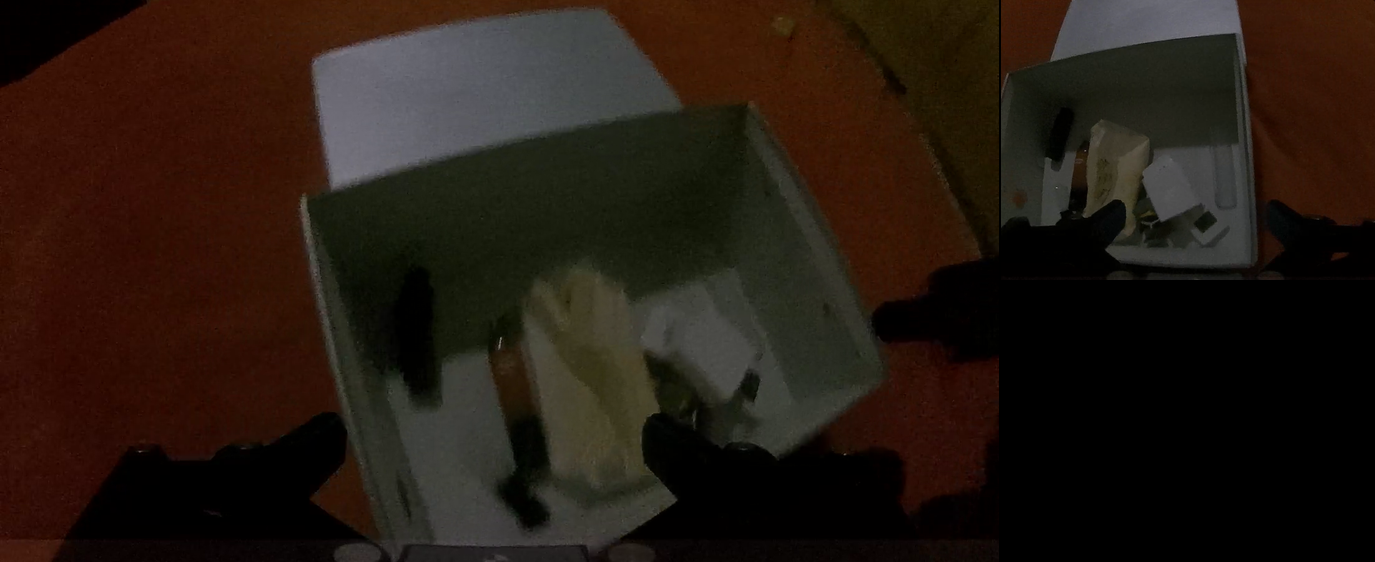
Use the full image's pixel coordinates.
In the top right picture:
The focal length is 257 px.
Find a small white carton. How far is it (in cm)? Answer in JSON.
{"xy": [1170, 190], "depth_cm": 32.6}
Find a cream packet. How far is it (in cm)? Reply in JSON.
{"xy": [1115, 165], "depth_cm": 33.0}
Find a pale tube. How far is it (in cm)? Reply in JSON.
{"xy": [1224, 179], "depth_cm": 35.1}
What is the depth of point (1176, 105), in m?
0.386
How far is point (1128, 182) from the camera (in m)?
0.333
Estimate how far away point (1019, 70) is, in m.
0.297
